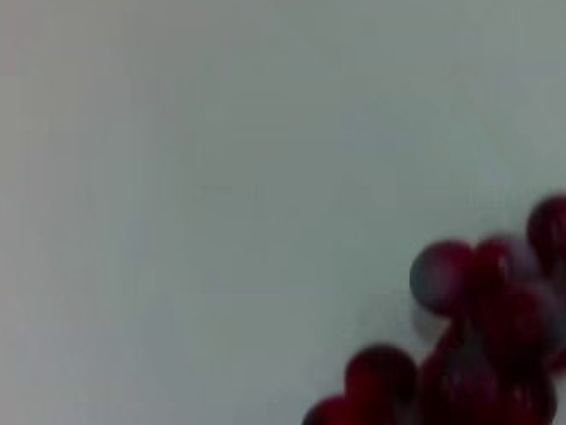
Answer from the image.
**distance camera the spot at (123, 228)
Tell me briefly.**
Depth: 26.7 centimeters.

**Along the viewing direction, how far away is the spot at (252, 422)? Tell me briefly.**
That's 24.1 centimeters.

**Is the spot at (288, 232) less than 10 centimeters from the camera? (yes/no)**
no

